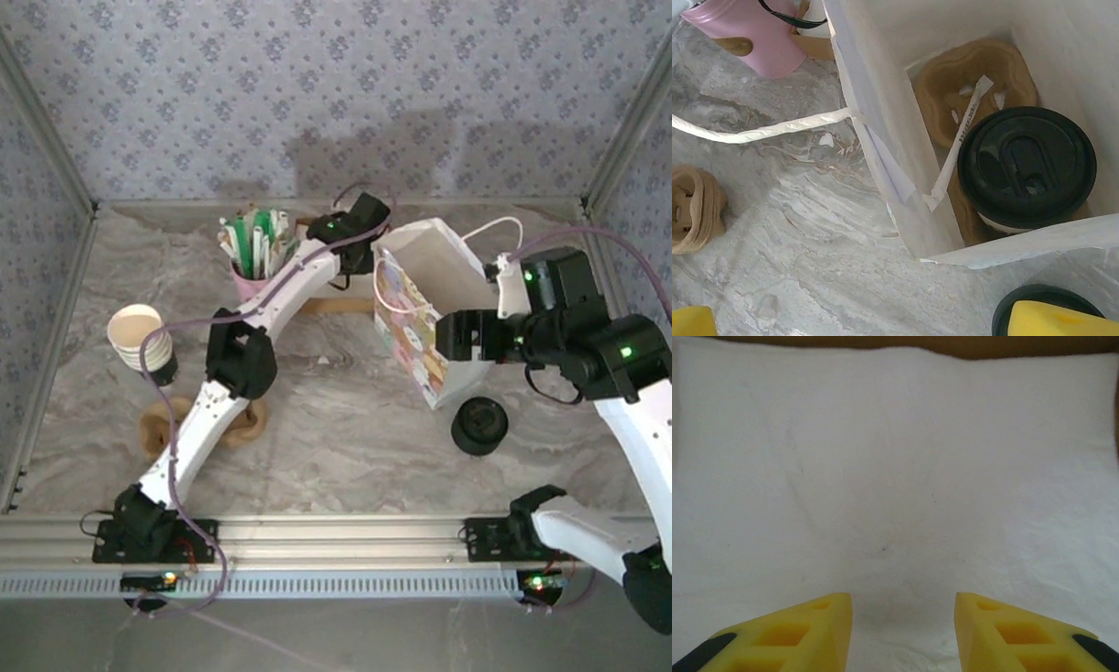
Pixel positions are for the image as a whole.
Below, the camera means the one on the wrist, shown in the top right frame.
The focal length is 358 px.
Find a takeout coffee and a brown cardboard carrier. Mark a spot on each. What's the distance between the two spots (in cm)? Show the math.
Takeout coffee: at (1027, 168), depth ≈ 23.6 cm
Brown cardboard carrier: at (972, 81), depth ≈ 38.7 cm
Gap in the image plane ≈ 10.2 cm
Depth gap = 38.7 − 23.6 = 15.1 cm
Total distance = √(gap in the image plane² + depth gap²) = √(10.2² + 15.1²) = 18.2 cm
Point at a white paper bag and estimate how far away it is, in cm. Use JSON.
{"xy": [885, 161], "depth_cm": 13.6}
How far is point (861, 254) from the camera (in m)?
0.410
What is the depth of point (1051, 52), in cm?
26.5
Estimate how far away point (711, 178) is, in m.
0.451
